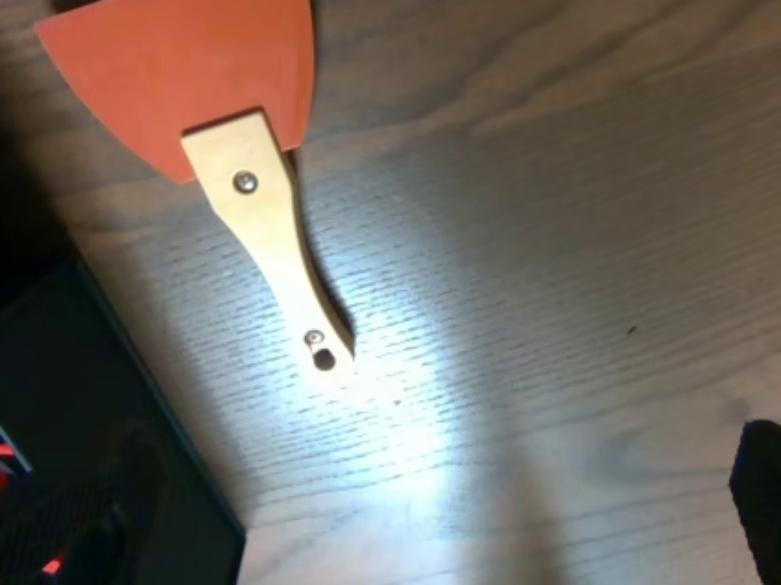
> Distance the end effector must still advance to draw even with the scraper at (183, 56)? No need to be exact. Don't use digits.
One hundred fifty-nine millimetres
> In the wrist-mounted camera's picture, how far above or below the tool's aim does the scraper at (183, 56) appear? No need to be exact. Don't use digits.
Forty-five millimetres up
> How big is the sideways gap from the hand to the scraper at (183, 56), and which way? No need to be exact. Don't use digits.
Ninety-seven millimetres left
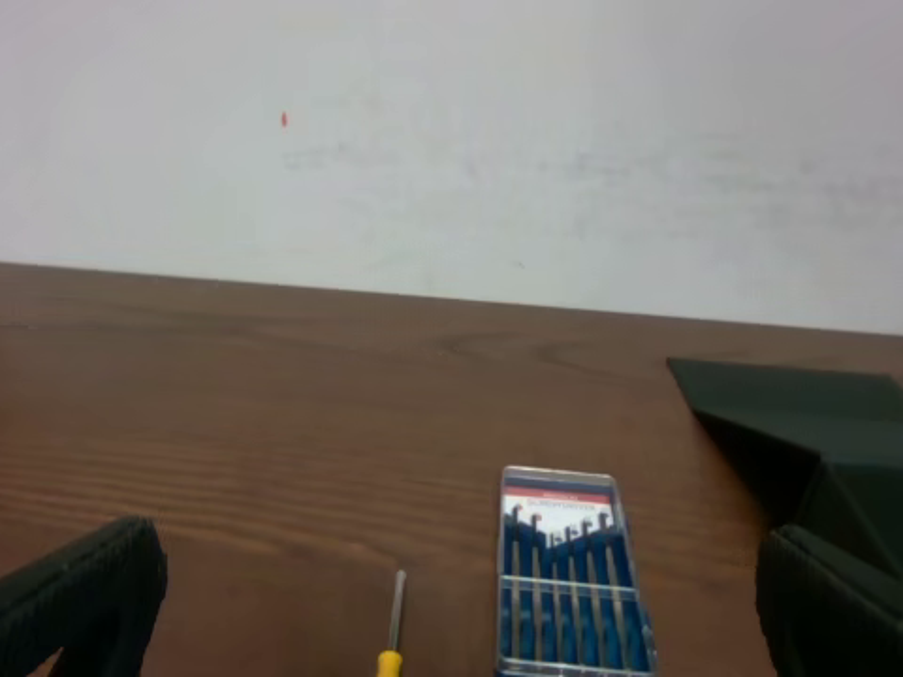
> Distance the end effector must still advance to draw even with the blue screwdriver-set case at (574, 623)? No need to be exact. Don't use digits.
One hundred twenty-four millimetres
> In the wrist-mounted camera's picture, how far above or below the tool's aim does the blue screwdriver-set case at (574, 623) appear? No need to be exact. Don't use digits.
One hundred sixty-nine millimetres down
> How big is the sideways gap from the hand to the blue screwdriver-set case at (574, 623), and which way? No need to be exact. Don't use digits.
Fifty-two millimetres right
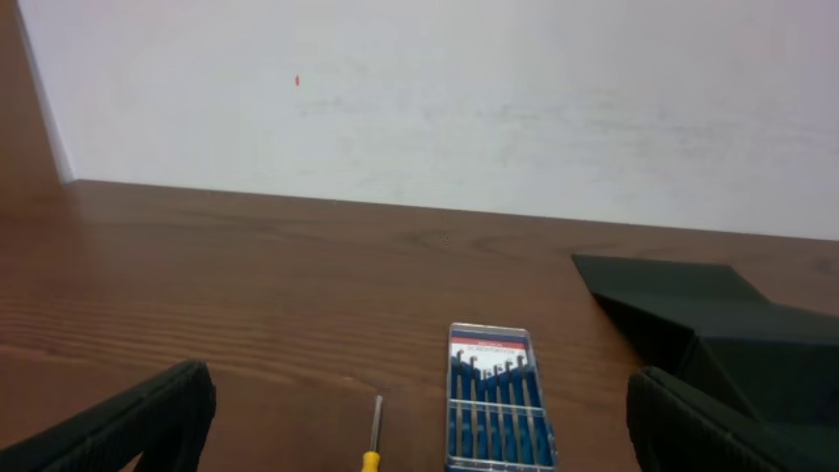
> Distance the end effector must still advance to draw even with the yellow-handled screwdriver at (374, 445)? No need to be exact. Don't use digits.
One hundred twenty-one millimetres
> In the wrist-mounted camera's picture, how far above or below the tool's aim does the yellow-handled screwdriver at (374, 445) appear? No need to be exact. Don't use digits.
One hundred seventy-six millimetres down
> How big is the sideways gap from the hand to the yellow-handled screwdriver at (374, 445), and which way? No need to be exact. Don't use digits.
Thirty-two millimetres left
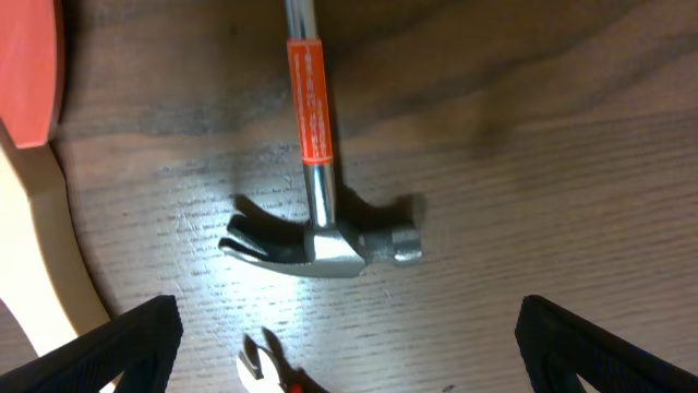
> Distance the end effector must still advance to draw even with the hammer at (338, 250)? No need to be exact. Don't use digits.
Twenty-eight millimetres
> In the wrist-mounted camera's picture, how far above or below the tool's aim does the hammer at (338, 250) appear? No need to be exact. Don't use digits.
Five millimetres up
